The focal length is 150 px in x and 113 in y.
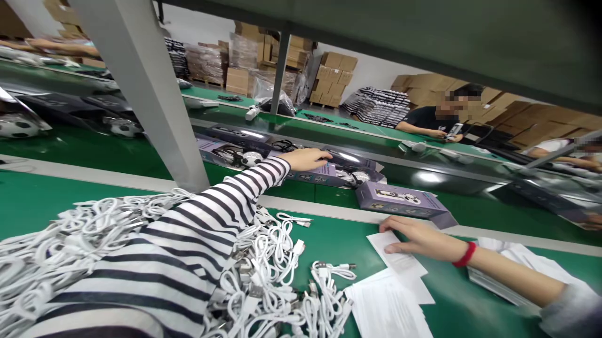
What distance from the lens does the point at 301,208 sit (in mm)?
336

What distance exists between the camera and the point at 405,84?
3.777 metres

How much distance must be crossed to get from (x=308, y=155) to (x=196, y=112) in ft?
2.674

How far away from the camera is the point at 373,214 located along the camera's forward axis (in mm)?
349

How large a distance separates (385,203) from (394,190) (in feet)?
0.196

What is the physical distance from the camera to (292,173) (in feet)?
1.314

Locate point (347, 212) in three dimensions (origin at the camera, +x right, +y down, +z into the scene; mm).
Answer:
(110, 133, 345)

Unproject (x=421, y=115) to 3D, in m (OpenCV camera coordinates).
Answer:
(1.045, -0.614, 1.277)

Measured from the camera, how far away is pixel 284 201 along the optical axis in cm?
34.0

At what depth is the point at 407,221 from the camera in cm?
30.5

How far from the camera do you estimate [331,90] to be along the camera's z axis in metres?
4.258

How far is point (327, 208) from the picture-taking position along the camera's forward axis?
1.128 ft

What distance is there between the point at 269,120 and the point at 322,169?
77.7 centimetres

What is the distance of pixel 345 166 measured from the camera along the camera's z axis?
488mm

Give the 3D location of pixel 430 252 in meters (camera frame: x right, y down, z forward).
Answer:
(0.217, 0.184, 0.245)
